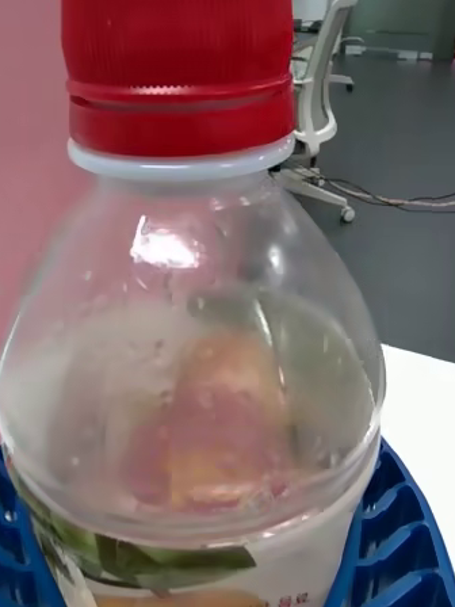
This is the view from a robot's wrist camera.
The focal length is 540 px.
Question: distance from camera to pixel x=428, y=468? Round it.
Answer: The camera is 10 in from pixel x=428, y=468.

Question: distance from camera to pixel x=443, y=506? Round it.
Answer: The camera is 10 in from pixel x=443, y=506.

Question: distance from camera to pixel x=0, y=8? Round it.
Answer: The camera is 5 in from pixel x=0, y=8.

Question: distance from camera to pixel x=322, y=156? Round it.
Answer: The camera is 122 in from pixel x=322, y=156.

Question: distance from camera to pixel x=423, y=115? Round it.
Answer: The camera is 153 in from pixel x=423, y=115.

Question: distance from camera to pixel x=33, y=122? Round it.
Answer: The camera is 6 in from pixel x=33, y=122.

